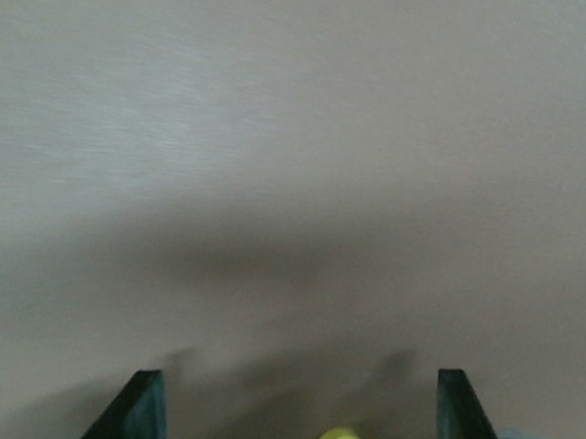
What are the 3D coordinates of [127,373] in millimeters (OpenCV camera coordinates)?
(-52, 49, 181)

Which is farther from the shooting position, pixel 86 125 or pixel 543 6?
pixel 543 6

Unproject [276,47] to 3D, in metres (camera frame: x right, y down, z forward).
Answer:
(-0.005, -0.058, 0.180)

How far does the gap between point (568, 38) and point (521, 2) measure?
0.024 meters

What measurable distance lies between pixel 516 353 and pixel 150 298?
13.4 cm

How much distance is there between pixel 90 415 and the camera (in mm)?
180

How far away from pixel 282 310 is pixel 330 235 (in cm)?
3.0

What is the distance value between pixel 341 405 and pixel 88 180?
113 mm

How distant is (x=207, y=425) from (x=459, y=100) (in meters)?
0.141

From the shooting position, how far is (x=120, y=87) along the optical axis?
17.4 centimetres

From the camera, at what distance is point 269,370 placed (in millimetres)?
188

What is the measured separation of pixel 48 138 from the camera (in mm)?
172

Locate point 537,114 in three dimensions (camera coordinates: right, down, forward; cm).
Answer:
(9.2, -3.9, 19.7)

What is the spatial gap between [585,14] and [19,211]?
0.694ft

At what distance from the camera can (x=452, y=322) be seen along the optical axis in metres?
0.197

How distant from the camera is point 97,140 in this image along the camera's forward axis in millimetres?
174

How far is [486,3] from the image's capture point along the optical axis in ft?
0.624

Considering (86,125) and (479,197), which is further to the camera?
(479,197)

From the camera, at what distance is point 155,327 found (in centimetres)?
18.1

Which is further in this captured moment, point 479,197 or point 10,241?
point 479,197

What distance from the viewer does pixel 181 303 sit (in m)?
0.182
